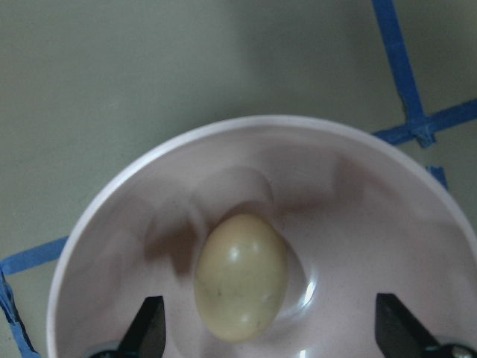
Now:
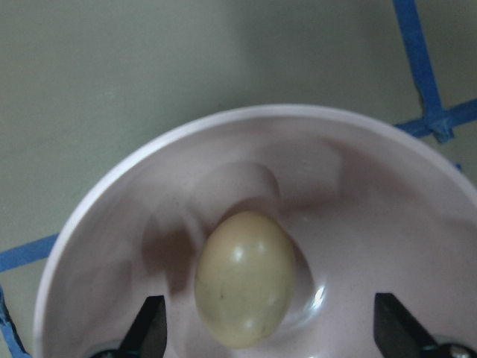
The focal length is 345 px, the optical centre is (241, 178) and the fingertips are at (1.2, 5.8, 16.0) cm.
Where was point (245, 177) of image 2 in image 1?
[241, 182]
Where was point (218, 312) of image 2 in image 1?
[215, 308]
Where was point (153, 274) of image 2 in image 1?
[155, 273]
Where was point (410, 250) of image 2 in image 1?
[396, 249]
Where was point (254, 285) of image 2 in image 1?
[249, 283]
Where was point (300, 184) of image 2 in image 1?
[292, 188]
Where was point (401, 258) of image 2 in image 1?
[387, 256]
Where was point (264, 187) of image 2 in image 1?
[259, 191]
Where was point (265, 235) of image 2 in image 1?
[259, 236]
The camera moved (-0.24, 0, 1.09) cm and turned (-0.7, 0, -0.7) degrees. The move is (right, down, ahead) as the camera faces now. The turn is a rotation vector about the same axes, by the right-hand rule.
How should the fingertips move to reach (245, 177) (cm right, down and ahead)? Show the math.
Match in image 1: (241, 182)
Lens distortion: small
Without the rotation = (241, 182) rotated by (0.7, 0, 0.7) degrees = (241, 178)
Disparity in x = 241 - 245 = -4 px, too small to triangulate
Estimated depth ≈ 16.1 cm
Right of the camera = (x - centre x) × depth / focal length = (245 - 241) × 16.1 / 345 = 0.2 cm
Down from the camera = (y - centre y) × depth / focal length = (177 - 178) × 16.1 / 345 = 0.0 cm
From the fingertips = (right, down, depth) - fingertips = (0.2, 0.0, 16.1) - (1.2, 5.8, 16.0) = (-1.0, -5.8, 0.1) cm
Between the fingers? no
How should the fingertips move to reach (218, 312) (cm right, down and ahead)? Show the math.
Match in image 1: (215, 308)
Lens distortion: small
Without the rotation = (215, 308) rotated by (0.7, 0, 0.7) degrees = (214, 303)
Disparity in y = 303 - 312 = -9 px, too small to triangulate
Estimated depth ≈ 14.1 cm
Right of the camera = (x - centre x) × depth / focal length = (218 - 241) × 14.1 / 345 = -0.9 cm
Down from the camera = (y - centre y) × depth / focal length = (312 - 178) × 14.1 / 345 = 5.5 cm
From the fingertips = (right, down, depth) - fingertips = (-0.9, 5.5, 14.1) - (1.2, 5.8, 16.0) = (-2.1, -0.3, -1.9) cm
Between the fingers? maybe
